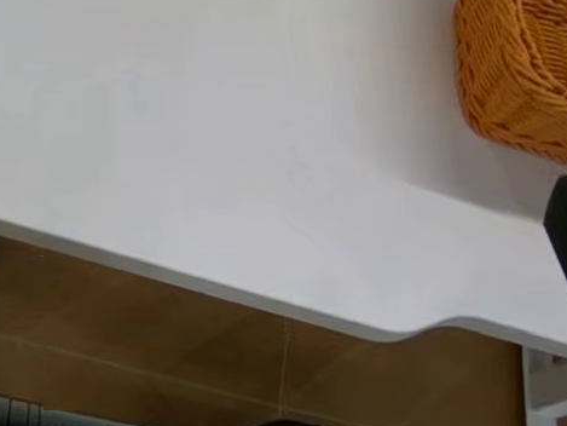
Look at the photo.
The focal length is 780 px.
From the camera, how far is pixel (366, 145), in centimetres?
50 cm
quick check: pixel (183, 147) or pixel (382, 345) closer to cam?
pixel (183, 147)
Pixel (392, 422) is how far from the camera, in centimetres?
116 cm
